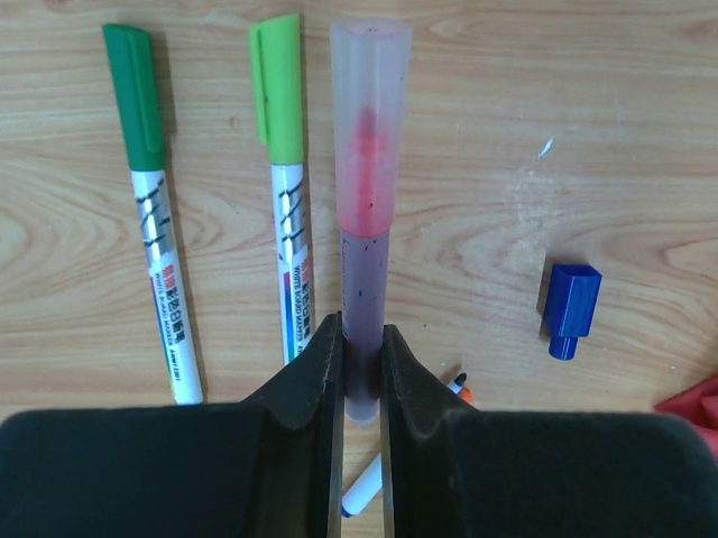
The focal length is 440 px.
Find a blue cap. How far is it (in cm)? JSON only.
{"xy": [574, 285], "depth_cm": 14.4}
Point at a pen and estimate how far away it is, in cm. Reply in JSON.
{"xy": [128, 45], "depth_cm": 12.3}
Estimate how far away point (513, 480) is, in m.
0.031
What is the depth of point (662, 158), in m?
0.138
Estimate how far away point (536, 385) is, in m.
0.172
